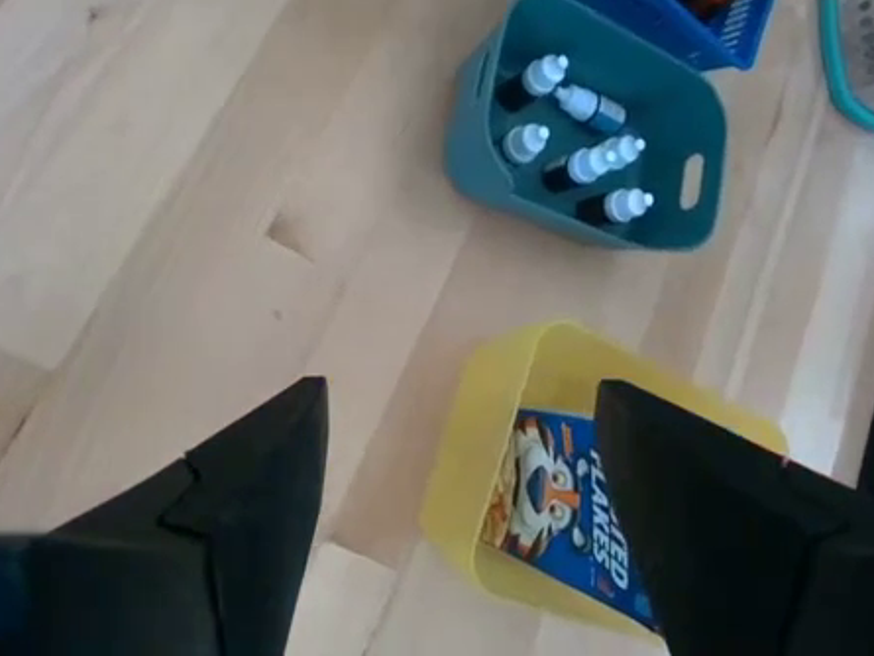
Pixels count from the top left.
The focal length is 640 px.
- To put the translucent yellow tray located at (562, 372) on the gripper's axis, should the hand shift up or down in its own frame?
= down
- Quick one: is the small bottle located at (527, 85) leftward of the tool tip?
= No.
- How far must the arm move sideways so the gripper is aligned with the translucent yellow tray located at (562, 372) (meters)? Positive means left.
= -0.077
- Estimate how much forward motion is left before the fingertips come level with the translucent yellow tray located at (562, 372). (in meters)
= 0.233
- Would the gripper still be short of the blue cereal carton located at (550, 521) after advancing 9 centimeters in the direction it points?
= Yes.
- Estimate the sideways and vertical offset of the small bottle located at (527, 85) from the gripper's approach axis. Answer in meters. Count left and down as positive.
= (-0.053, -0.043)
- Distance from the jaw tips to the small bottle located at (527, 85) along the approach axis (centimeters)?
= 26.7
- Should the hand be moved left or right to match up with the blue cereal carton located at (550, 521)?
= right
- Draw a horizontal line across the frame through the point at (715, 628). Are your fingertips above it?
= Yes.
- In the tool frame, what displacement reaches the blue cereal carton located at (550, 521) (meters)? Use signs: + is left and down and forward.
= (-0.054, 0.142, 0.142)
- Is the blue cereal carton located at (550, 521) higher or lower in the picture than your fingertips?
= Lower.
